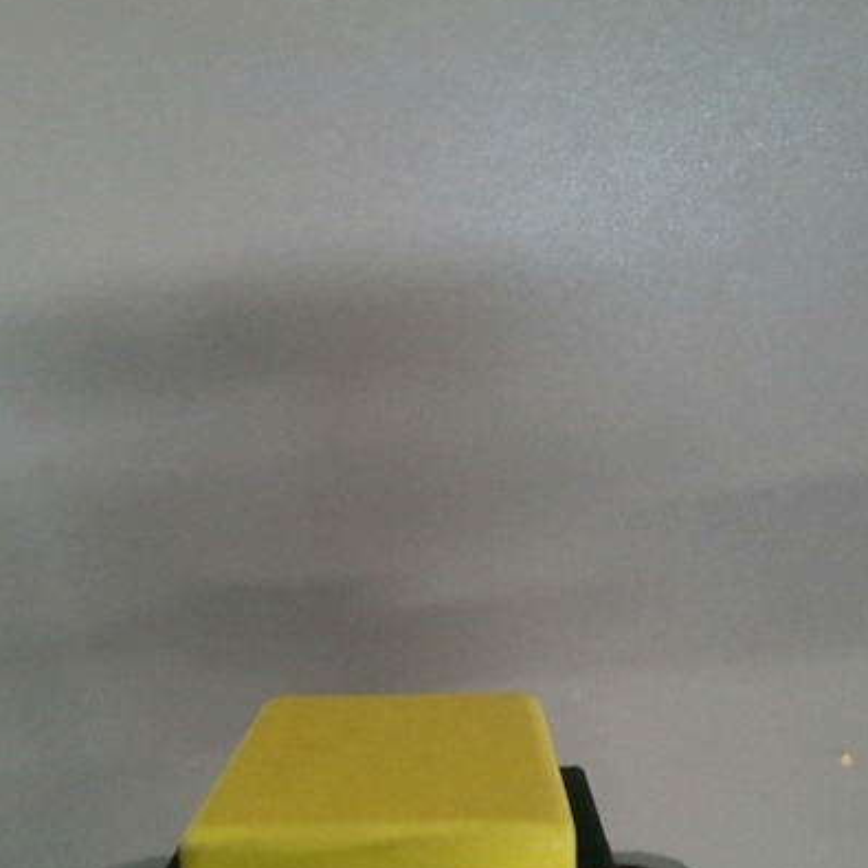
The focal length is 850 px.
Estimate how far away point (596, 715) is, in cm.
26.5
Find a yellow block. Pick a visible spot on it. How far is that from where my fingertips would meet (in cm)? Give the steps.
Where the fingertips would meet: pixel (404, 807), depth ~ 16.4 cm
Yellow block: pixel (379, 855), depth ~ 10.7 cm
Ahead = object depth - fingertip depth = 10.7 - 16.4 = -5.7 cm
Right of the fingertips ~ 0.1 cm
Down from the fingertips ~ -1.5 cm
Straight-line distance = sqrt(ahead**2 + right**2 + down**2) = sqrt((-5.7)**2 + 0.1**2 + (-1.5)**2) = 5.9 cm
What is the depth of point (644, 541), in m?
0.250
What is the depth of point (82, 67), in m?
0.217
